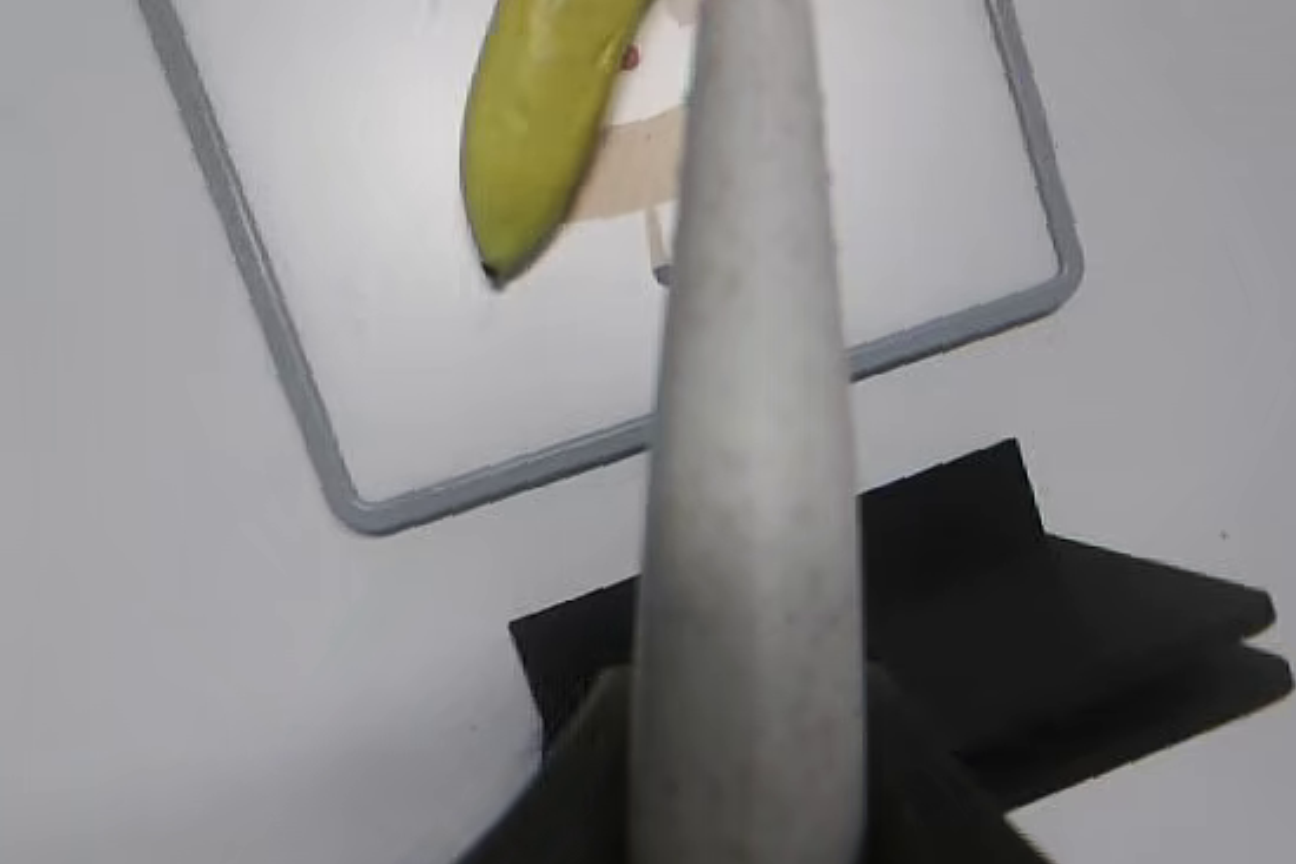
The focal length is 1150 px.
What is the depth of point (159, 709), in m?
0.315
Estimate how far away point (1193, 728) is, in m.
0.225
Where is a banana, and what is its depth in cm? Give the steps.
Location: (552, 50)
Edges: (467, 100), (595, 147)
Size in pixels = √((595 - 467)² + (147 - 100)²) = 136 px
True size ≈ 3.2 cm
Depth = focal length · true size / size in pixels = 1150 · 3.2 / 136 = 27.1 cm
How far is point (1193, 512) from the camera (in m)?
0.353
